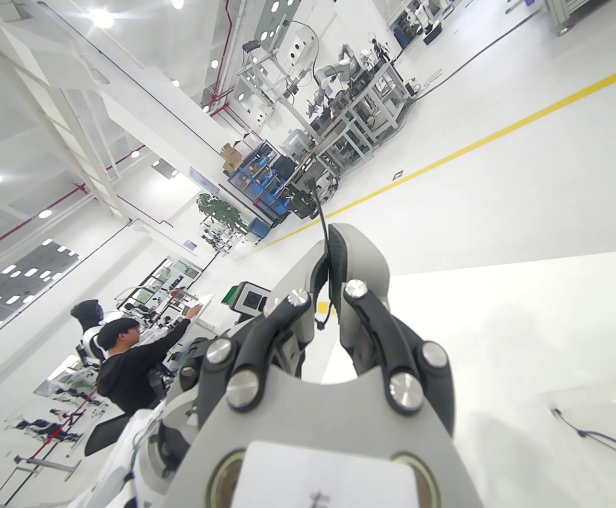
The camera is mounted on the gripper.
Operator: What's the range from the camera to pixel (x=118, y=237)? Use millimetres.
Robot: 5915 millimetres
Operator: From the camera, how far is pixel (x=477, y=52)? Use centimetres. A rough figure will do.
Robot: 305 centimetres
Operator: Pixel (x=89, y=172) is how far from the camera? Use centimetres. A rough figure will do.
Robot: 551 centimetres
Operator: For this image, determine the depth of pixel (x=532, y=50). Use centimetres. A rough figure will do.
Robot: 204 centimetres
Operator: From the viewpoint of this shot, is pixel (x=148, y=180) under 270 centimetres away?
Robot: No
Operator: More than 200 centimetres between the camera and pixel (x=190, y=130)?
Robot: Yes
